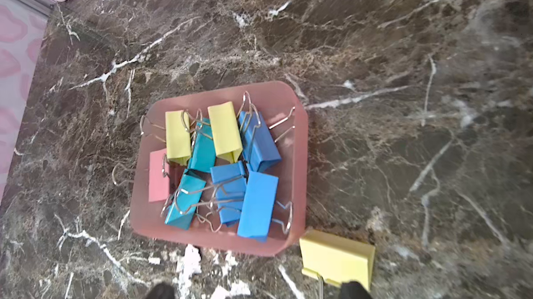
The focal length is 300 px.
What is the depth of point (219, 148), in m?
0.27
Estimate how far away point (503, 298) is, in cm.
18.2
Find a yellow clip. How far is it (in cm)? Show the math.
Location: (337, 258)
Opposite edges: (301, 252), (372, 269)
Size in the image = sqrt((372 - 301)^2 + (269 - 252)^2) = 73 px
Actual size: about 5.1 cm
Depth = focal length * actual size / size in the image = 300 * 5.1 / 73 = 21.0 cm
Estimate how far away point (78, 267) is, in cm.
39.5
